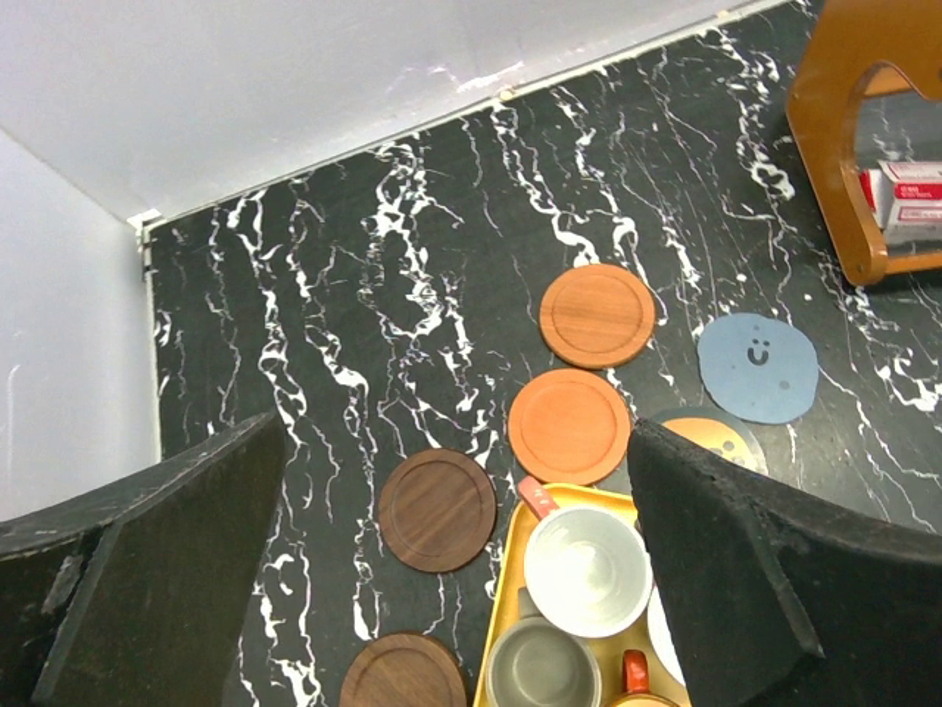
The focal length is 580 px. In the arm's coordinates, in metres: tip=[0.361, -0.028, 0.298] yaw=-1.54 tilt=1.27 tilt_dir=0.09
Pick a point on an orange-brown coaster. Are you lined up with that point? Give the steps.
Orange-brown coaster: at (404, 669)
Where the gripper would land if it went straight down: (525, 536)
Offset right in the picture ≈ -0.085 m
Offset up in the picture ≈ -0.086 m
Picture right, in the arm's axes = (cos(yaw), sin(yaw)) = (cos(-1.54), sin(-1.54)) = (0.031, -1.000)
Picture up, in the arm's axes = (-sin(yaw), cos(yaw)) = (1.000, 0.031)
Move = offset right · picture right + offset up · picture up = -0.085 · (0.031, -1.000) + (-0.086) · (1.000, 0.031) = (-0.089, 0.082) m
Goal = tip + move = (0.361, -0.028) + (-0.089, 0.082) = (0.272, 0.054) m
Length of the move = √((-0.089)² + 0.082²) = 0.121 m
Lined up (within 0.02 m)? 0.121 ≥ 0.02, so no
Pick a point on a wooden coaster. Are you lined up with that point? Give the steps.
Wooden coaster: at (596, 308)
Where the gripper would land if it went straight down: (525, 536)
Offset right in the picture ≈ 0.062 m
Offset up in the picture ≈ 0.171 m
Picture right, in the arm's axes = (cos(yaw), sin(yaw)) = (cos(-1.54), sin(-1.54)) = (0.031, -1.000)
Picture up, in the arm's axes = (-sin(yaw), cos(yaw)) = (1.000, 0.031)
Move = offset right · picture right + offset up · picture up = 0.062 · (0.031, -1.000) + 0.171 · (1.000, 0.031) = (0.173, -0.057) m
Goal = tip + move = (0.361, -0.028) + (0.173, -0.057) = (0.534, -0.085) m
Length of the move = √(0.173² + (-0.057)²) = 0.182 m
Lined up (within 0.02 m)? 0.182 ≥ 0.02, so no
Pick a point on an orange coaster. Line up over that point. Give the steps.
Orange coaster: at (570, 423)
Where the gripper would land if it went straight down: (525, 536)
Offset right in the picture ≈ 0.035 m
Offset up in the picture ≈ 0.080 m
Picture right, in the arm's axes = (cos(yaw), sin(yaw)) = (cos(-1.54), sin(-1.54)) = (0.031, -1.000)
Picture up, in the arm's axes = (-sin(yaw), cos(yaw)) = (1.000, 0.031)
Move = offset right · picture right + offset up · picture up = 0.035 · (0.031, -1.000) + 0.080 · (1.000, 0.031) = (0.081, -0.033) m
Goal = tip + move = (0.361, -0.028) + (0.081, -0.033) = (0.442, -0.061) m
Length of the move = √(0.081² + (-0.033)²) = 0.087 m
Lined up already (within 0.02 m)? 0.087 ≥ 0.02, so no
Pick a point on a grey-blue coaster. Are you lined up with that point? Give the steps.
Grey-blue coaster: at (757, 360)
Where the gripper would land if it went straight down: (525, 536)
Offset right in the picture ≈ 0.175 m
Offset up in the picture ≈ 0.122 m
Picture right, in the arm's axes = (cos(yaw), sin(yaw)) = (cos(-1.54), sin(-1.54)) = (0.031, -1.000)
Picture up, in the arm's axes = (-sin(yaw), cos(yaw)) = (1.000, 0.031)
Move = offset right · picture right + offset up · picture up = 0.175 · (0.031, -1.000) + 0.122 · (1.000, 0.031) = (0.127, -0.171) m
Goal = tip + move = (0.361, -0.028) + (0.127, -0.171) = (0.488, -0.199) m
Length of the move = √(0.127² + (-0.171)²) = 0.213 m
Lined up (within 0.02 m)? 0.213 ≥ 0.02, so no
